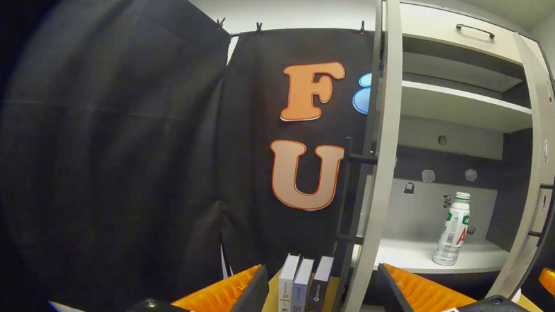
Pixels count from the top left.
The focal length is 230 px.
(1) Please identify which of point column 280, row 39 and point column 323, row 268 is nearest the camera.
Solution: It's point column 323, row 268.
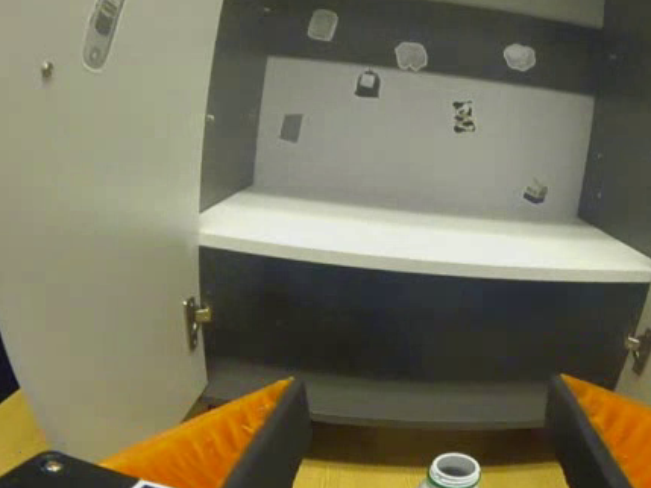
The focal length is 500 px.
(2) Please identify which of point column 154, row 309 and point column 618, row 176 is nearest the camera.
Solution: It's point column 154, row 309.
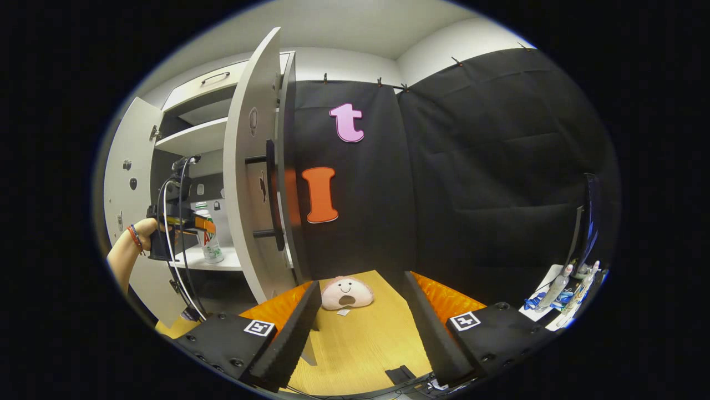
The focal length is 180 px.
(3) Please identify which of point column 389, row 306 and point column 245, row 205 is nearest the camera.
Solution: It's point column 245, row 205.
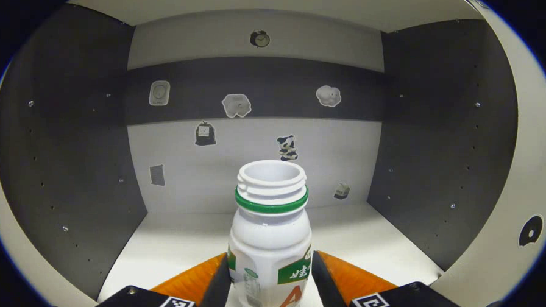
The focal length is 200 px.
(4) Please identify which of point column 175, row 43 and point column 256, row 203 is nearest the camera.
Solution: It's point column 256, row 203.
